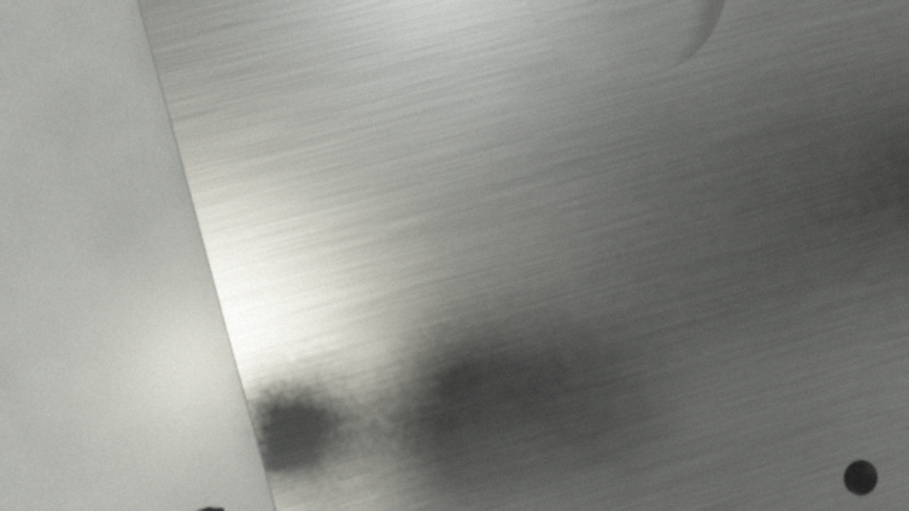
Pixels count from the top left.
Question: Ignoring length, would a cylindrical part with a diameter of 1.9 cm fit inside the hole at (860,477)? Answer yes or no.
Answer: No

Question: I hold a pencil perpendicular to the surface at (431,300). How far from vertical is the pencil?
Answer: 0°

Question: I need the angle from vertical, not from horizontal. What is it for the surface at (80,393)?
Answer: 90°

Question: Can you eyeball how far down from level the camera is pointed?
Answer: 86°

